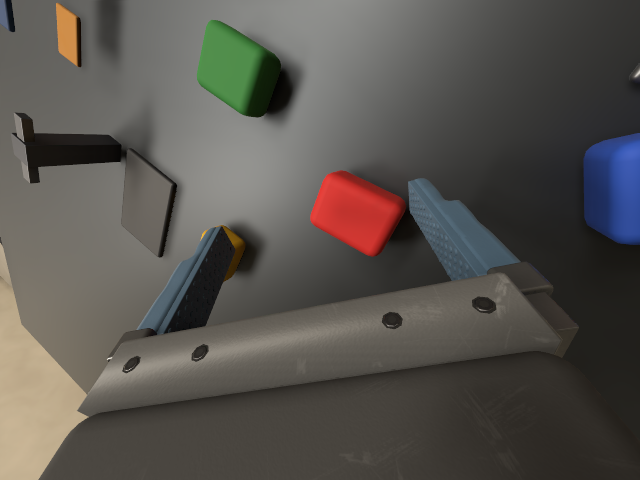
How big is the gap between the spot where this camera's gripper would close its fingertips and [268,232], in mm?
119

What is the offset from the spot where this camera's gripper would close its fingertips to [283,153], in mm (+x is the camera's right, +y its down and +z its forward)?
(-29, -63, 71)

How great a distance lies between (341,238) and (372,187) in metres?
0.043

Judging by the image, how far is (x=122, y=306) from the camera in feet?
1.504

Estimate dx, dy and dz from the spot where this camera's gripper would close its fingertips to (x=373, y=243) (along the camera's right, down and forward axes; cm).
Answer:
(4.1, 1.5, 2.7)

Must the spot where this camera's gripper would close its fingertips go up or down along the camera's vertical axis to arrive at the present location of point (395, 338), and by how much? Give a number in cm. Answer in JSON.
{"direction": "down", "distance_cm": 3.5}

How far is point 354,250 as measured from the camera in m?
0.227

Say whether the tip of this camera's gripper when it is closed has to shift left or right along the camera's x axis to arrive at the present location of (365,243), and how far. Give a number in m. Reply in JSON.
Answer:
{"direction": "right", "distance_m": 0.036}

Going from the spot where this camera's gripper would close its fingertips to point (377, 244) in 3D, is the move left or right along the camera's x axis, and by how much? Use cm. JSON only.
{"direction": "right", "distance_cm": 4.4}

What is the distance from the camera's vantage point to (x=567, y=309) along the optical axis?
0.174 m

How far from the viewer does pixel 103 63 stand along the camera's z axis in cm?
28.1

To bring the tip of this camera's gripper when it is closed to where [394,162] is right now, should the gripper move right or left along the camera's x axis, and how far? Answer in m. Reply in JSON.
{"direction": "right", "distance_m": 0.058}

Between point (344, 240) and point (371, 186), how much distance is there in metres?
0.044

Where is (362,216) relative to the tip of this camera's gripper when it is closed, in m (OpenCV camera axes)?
(0.033, -0.003, 0.024)

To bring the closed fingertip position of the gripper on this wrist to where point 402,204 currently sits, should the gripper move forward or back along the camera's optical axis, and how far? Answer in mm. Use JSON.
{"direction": "forward", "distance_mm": 25}

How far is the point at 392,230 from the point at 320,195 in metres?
0.057

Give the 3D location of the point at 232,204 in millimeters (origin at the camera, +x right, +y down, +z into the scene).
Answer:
(-92, -37, 270)

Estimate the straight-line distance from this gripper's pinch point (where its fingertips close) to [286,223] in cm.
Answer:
9.9

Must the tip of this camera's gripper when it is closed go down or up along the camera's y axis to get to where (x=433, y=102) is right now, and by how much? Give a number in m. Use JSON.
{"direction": "up", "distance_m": 0.077}

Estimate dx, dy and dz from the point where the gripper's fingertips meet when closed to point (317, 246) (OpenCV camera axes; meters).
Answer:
(0.001, 0.019, 0.088)
